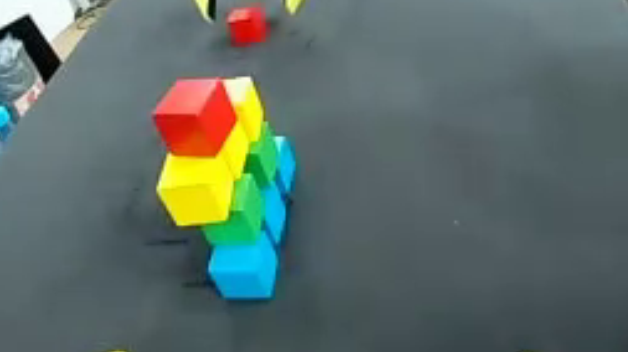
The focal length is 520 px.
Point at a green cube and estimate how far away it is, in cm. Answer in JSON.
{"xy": [242, 229], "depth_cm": 29.1}
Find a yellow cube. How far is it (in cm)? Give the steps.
Pixel: (192, 184)
Edge pixels: (198, 158), (225, 217)
Size in pixels = √((225 - 198)² + (217 - 158)²) = 65 px
True size ≈ 3.4 cm
Distance = focal length × true size / size in pixels = 520 × 3.4 / 65 = 27.2 cm
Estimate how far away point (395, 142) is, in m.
0.39
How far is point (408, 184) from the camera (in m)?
0.35
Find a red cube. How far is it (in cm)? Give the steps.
Pixel: (192, 117)
Edge pixels: (196, 80), (196, 154)
Size in pixels = 154 - 80 = 74 px
True size ≈ 3.9 cm
Distance = focal length × true size / size in pixels = 520 × 3.9 / 74 = 27.4 cm
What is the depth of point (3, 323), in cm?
33.1
